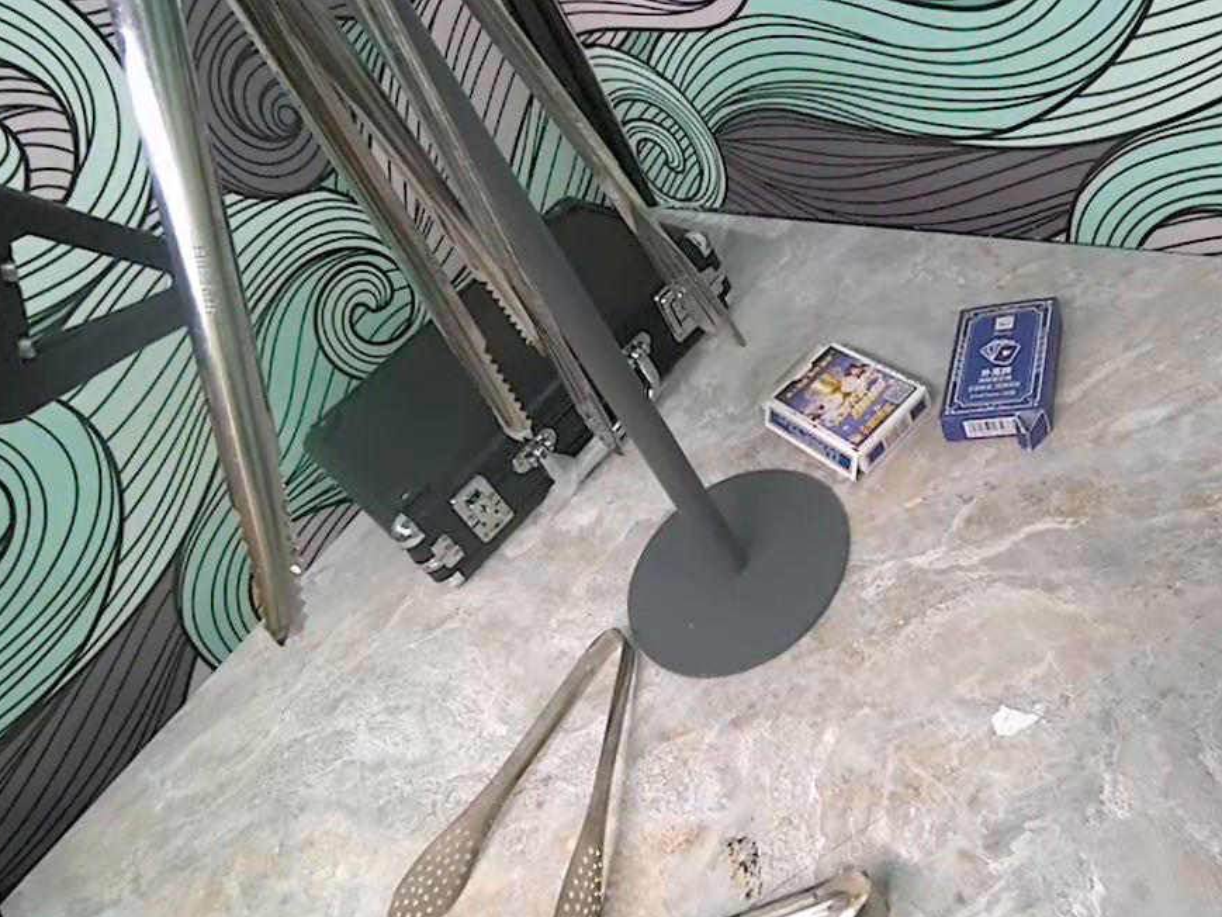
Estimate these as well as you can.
Input: the blue box near 1004,336, width
Reply in plain English.
Output: A gripper closing on the blue box near 1004,336 needs an opening of about 2.4 in.
Input: Where along the depth axis is the blue box near 1004,336, counting from the camera? Reply in plain English.
Output: Measured from the camera, the blue box near 1004,336 is 23.1 in away.
Input: How far does the black case near 414,447 sit from the colourful box near 845,401? Reply in plain English.
Output: The segment joining the colourful box near 845,401 and the black case near 414,447 has a length of 12.3 in.
Input: Along the viewing direction, how far away is the black case? Reply in plain English.
Output: From the viewpoint of this photo, the black case is 26.7 in away.
Input: Could you estimate how far the colourful box near 845,401 is from the camera? Reply in plain English.
Output: The colourful box near 845,401 is at a depth of 23.8 in.
